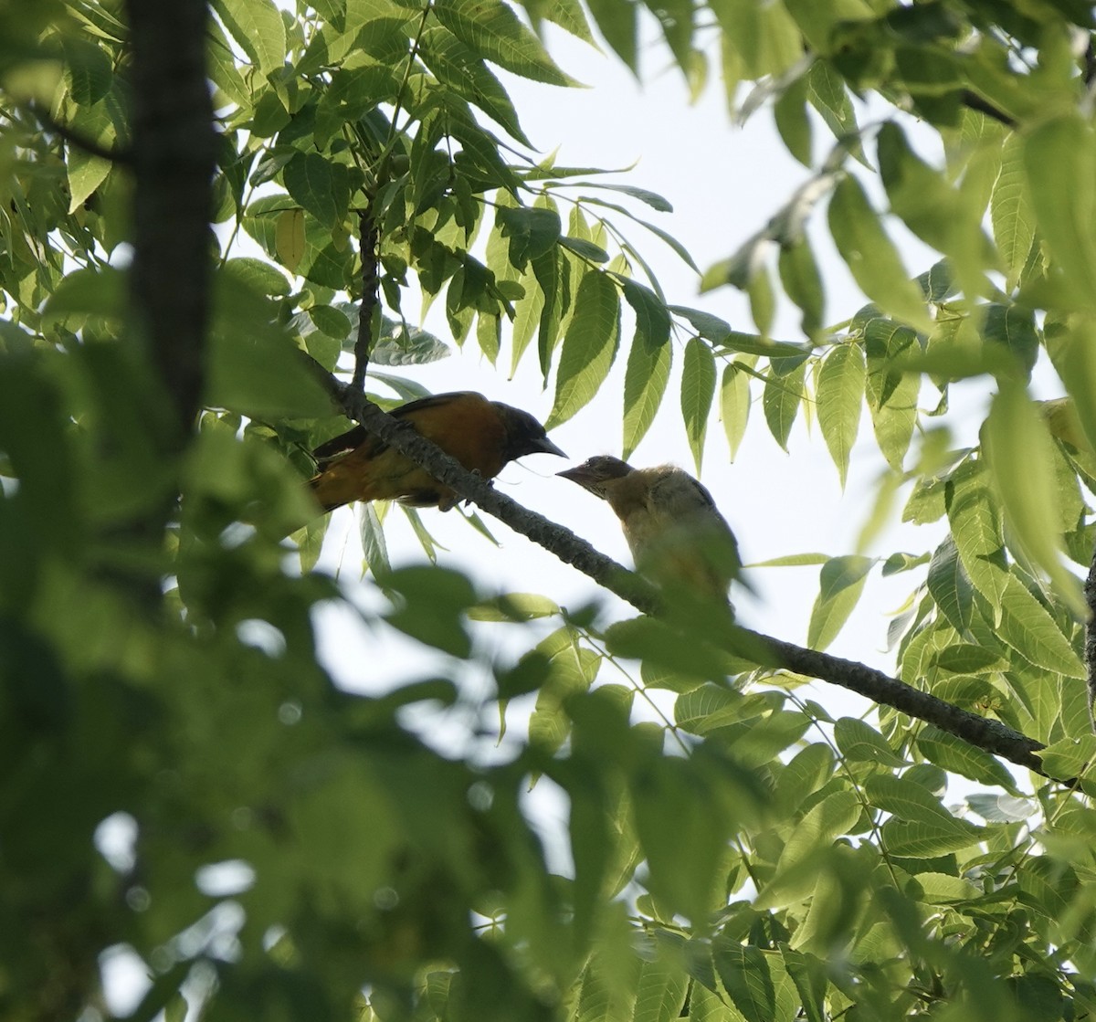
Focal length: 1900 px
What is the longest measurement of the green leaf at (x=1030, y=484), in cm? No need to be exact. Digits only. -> 9
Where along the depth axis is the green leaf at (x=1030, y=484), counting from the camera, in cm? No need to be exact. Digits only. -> 71
